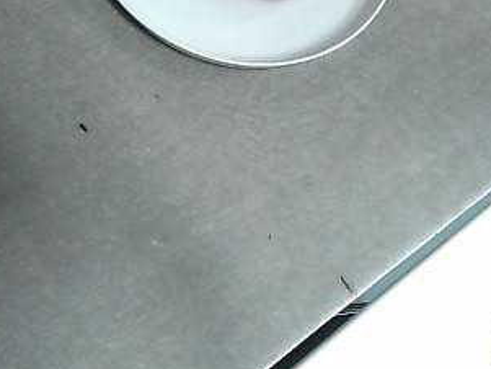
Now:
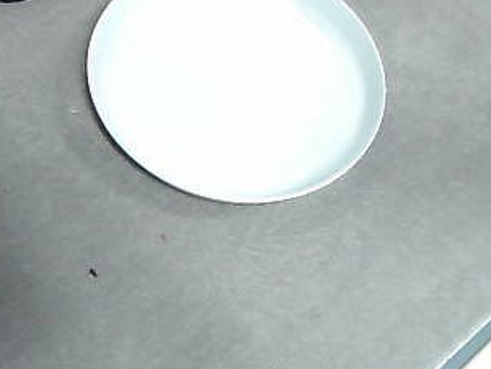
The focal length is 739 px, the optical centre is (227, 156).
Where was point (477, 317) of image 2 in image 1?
[469, 194]
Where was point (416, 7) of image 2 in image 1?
out of view
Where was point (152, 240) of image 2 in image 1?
[145, 99]
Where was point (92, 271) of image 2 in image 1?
[82, 126]
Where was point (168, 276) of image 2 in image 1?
[161, 136]
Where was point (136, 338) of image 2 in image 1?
[126, 195]
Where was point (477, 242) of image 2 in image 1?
[476, 121]
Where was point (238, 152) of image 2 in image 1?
[239, 14]
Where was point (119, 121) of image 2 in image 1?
out of view
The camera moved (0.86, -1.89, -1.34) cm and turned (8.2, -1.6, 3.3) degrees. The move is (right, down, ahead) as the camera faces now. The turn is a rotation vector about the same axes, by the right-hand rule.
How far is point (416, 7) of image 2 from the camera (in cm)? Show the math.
Same point in image 1: out of view, so can't triangulate
Estimated depth ≈ 52.8 cm
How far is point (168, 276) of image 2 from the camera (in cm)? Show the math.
Same point in image 1: (161, 136)
Lens distortion: small
Without the rotation = (161, 136) rotated by (-8.2, 1.6, -3.3) degrees = (183, 245)
Shift in y = 245 - 276 = -31 px
Pixels from centre = 245 - 156 = 89 px
Depth = (focal length × move down - pixels from centre × move ahead) / shift = (739 × (-1.89) - 89 × (-1.34)) / (-31) = (-1396.71 - (-119.26)) / (-31) = -1277.45 / (-31) = 41.2 cm
